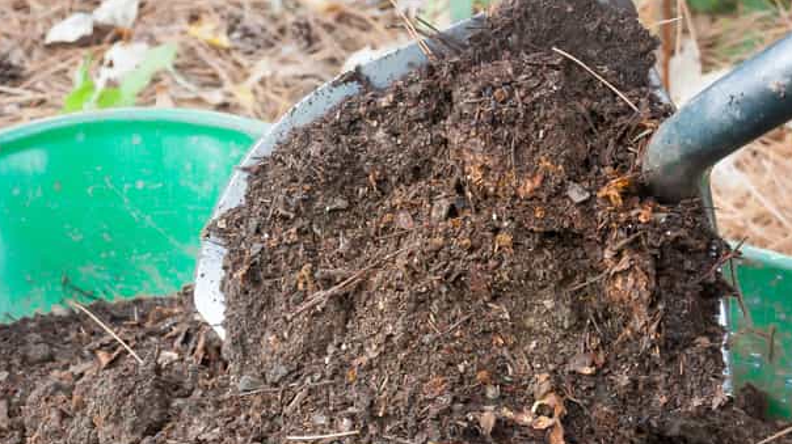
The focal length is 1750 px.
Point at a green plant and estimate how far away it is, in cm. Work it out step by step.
Pixel: (123, 88)
Opposite edges: (62, 105), (173, 58)
Apparent span = √((173 - 62)² + (105 - 58)²) = 121 px
Physical span ≈ 9.9 cm
Depth = focal length × physical span / apparent span = 1750 × 9.9 / 121 = 143.2 cm
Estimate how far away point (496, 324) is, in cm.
91.7
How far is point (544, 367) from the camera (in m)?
0.913
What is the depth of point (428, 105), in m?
0.956
